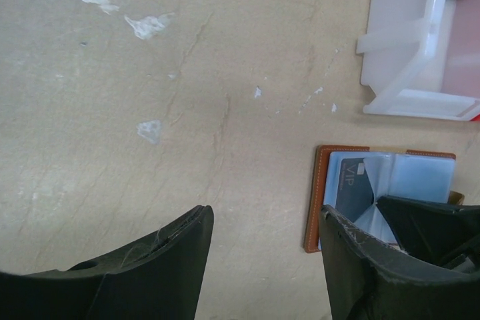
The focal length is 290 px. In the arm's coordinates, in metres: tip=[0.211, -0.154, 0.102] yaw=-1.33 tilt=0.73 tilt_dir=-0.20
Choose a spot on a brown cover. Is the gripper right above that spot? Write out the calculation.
Brown cover: pixel (325, 149)
Spot straight below the gripper: (228, 174)
Offset right in the picture ≈ 0.086 m
Offset up in the picture ≈ 0.017 m
Picture right, in the arm's axes = (cos(yaw), sin(yaw)) = (cos(-1.33), sin(-1.33)) = (0.238, -0.971)
Picture up, in the arm's axes = (-sin(yaw), cos(yaw)) = (0.971, 0.238)
Move = offset right * picture right + offset up * picture up = 0.086 * (0.238, -0.971) + 0.017 * (0.971, 0.238) = (0.037, -0.079) m
Target = tip + move = (0.211, -0.154) + (0.037, -0.079) = (0.248, -0.233) m
Distance to move = sqrt(0.037^2 + (-0.079)^2) = 0.087 m
Lined up (within 0.02 m)? 0.087 >= 0.02, so no
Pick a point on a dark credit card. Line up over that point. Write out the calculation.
Dark credit card: pixel (355, 196)
Spot straight below the gripper: (228, 174)
Offset right in the picture ≈ 0.119 m
Offset up in the picture ≈ -0.028 m
Picture right, in the arm's axes = (cos(yaw), sin(yaw)) = (cos(-1.33), sin(-1.33)) = (0.238, -0.971)
Picture up, in the arm's axes = (-sin(yaw), cos(yaw)) = (0.971, 0.238)
Move = offset right * picture right + offset up * picture up = 0.119 * (0.238, -0.971) + (-0.028) * (0.971, 0.238) = (0.001, -0.122) m
Target = tip + move = (0.211, -0.154) + (0.001, -0.122) = (0.212, -0.276) m
Distance to move = sqrt(0.001^2 + (-0.122)^2) = 0.122 m
Lined up already (within 0.02 m)? 0.122 >= 0.02, so no
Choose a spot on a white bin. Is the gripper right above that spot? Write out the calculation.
White bin: pixel (451, 50)
Spot straight below the gripper: (228, 174)
Offset right in the picture ≈ 0.219 m
Offset up in the picture ≈ 0.112 m
Picture right, in the arm's axes = (cos(yaw), sin(yaw)) = (cos(-1.33), sin(-1.33)) = (0.238, -0.971)
Picture up, in the arm's axes = (-sin(yaw), cos(yaw)) = (0.971, 0.238)
Move = offset right * picture right + offset up * picture up = 0.219 * (0.238, -0.971) + 0.112 * (0.971, 0.238) = (0.161, -0.186) m
Target = tip + move = (0.211, -0.154) + (0.161, -0.186) = (0.372, -0.340) m
Distance to move = sqrt(0.161^2 + (-0.186)^2) = 0.246 m
Lined up (within 0.02 m)? 0.246 >= 0.02, so no
